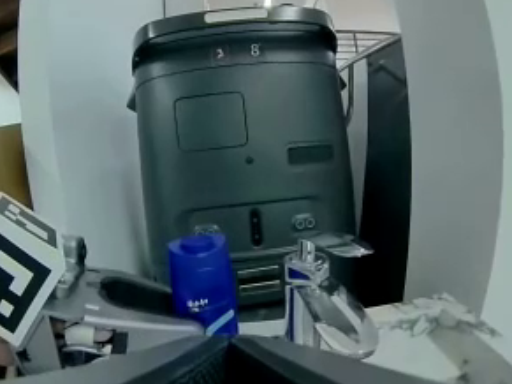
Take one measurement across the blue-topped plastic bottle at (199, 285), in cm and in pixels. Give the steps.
Physical span: about 5.2 cm
Edges: (173, 289), (234, 282)
Span in pixels = sqrt((234 - 173)^2 + (289 - 282)^2) = 61 px
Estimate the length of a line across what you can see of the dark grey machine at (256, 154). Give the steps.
Physical span: about 50.4 cm
Edges: (141, 168), (346, 144)
Span in pixels = sqrt((346 - 141)^2 + (168 - 144)^2) = 206 px
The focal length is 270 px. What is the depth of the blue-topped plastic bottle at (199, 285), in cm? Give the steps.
Distance = focal length * physical span / span in pixels = 270 * 5.2 / 61 = 23.0 cm
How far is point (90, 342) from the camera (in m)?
0.165
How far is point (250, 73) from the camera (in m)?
0.555
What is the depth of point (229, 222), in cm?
61.2
